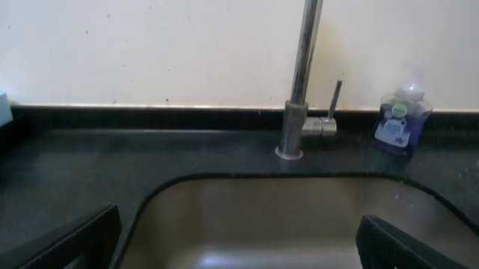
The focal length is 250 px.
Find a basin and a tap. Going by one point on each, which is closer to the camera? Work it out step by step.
Basin: pixel (300, 217), depth ~ 29.4 cm
Tap: pixel (304, 82), depth ~ 34.0 cm
Depths: 29.4 < 34.0
Closer to the camera: basin
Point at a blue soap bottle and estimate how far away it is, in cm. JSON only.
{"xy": [403, 119], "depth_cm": 36.6}
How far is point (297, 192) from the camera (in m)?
0.32
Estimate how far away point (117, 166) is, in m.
0.36
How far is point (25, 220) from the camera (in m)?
0.28
